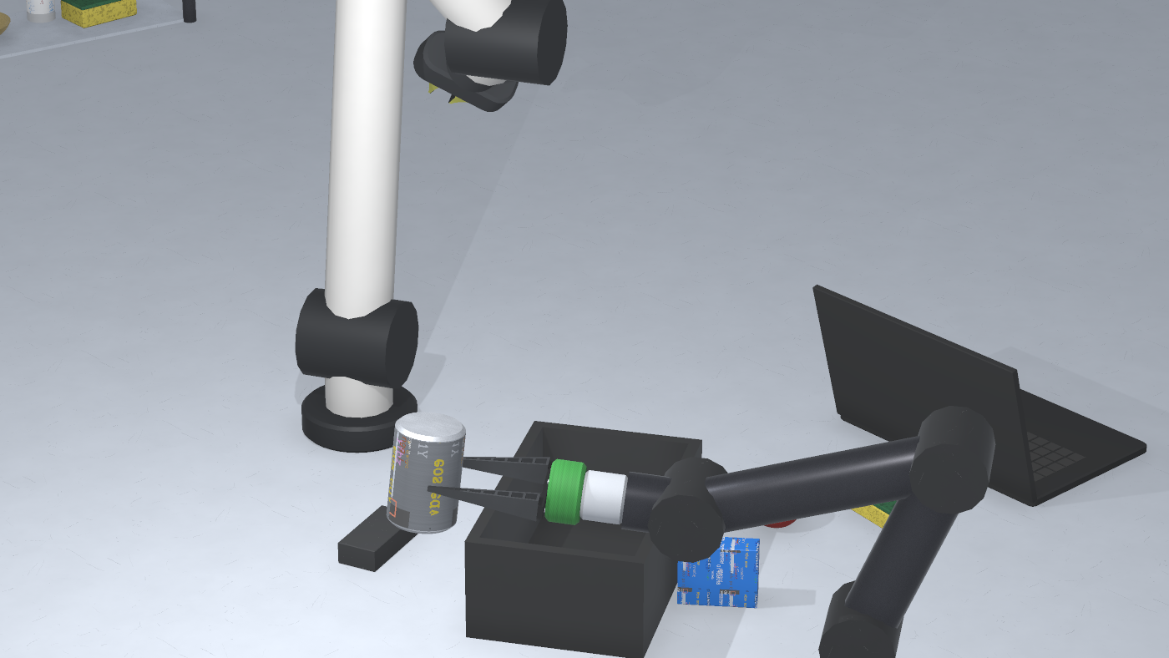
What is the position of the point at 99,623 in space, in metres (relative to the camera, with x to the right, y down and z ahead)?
(-0.538, 0.326, 3.661)

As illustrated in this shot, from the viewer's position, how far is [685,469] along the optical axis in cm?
342.7

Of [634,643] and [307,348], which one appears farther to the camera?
[307,348]

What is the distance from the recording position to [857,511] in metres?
3.89

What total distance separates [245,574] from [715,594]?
537mm

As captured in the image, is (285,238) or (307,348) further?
(285,238)

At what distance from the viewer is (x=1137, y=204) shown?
473.7cm

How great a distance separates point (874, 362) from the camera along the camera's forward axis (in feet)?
13.09

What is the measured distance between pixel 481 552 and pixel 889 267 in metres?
1.14

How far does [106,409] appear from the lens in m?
4.14

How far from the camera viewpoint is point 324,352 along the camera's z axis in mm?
4001

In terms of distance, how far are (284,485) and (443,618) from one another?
1.228 ft

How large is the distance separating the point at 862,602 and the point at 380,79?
94.7cm

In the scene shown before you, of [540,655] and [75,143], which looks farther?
[75,143]

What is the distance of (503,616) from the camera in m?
3.61

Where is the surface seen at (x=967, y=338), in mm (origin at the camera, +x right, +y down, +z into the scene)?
(502, 13, 4331)

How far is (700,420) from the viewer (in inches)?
162.00

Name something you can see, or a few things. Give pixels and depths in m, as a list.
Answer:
- laptop [939, 372]: 3.899 m
